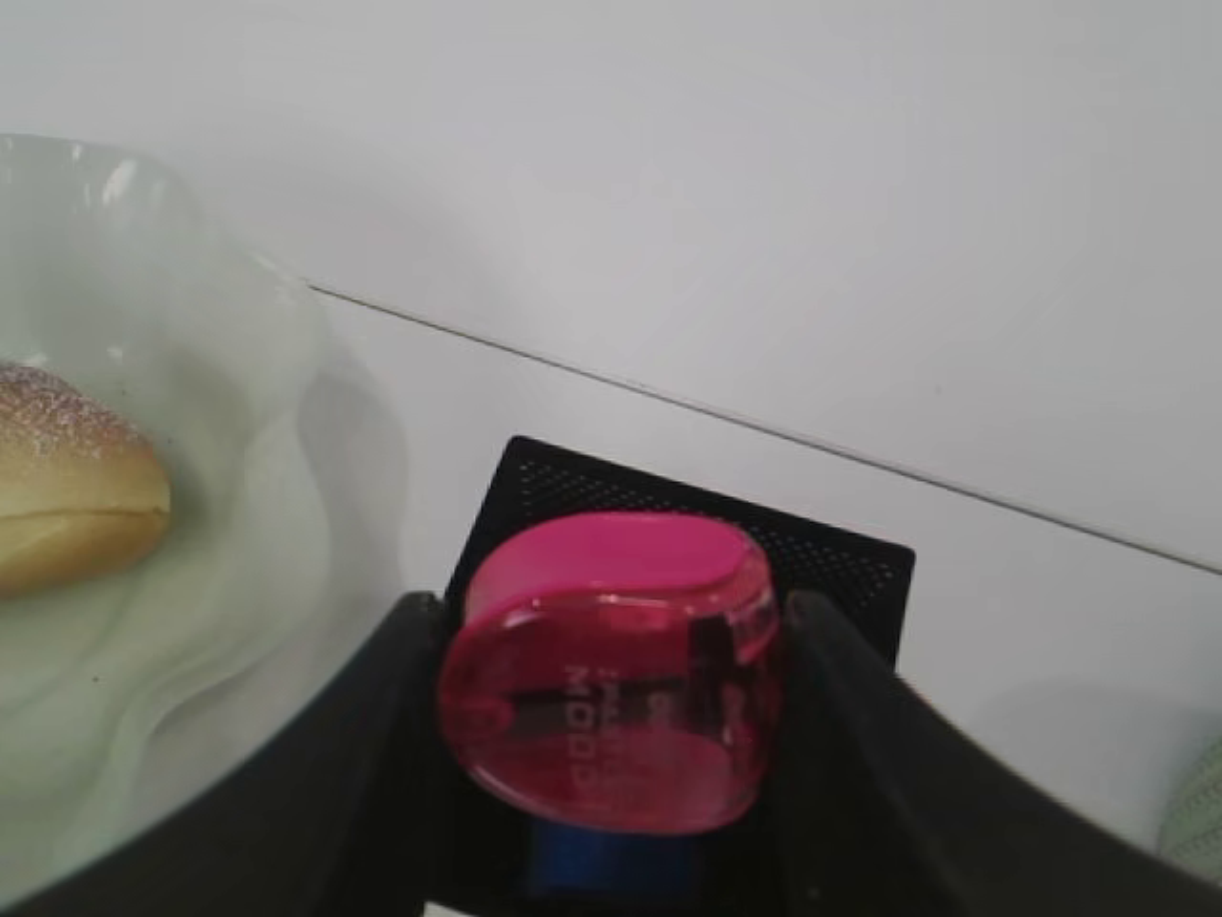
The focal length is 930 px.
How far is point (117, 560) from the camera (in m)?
0.236
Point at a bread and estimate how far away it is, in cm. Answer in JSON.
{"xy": [83, 478], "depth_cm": 22.1}
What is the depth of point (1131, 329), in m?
0.313
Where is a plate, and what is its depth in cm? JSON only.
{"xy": [134, 297], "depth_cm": 27.4}
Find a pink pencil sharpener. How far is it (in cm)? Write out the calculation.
Position in the image: (613, 688)
Endpoints: (446, 664), (778, 679)
Size in the image = sqrt((778 - 446)^2 + (679 - 664)^2) = 332 px
Physical size ≈ 3.7 cm
Depth = focal length * physical size / size in the image = 930 * 3.7 / 332 = 10.4 cm
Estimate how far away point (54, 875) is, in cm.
19.6
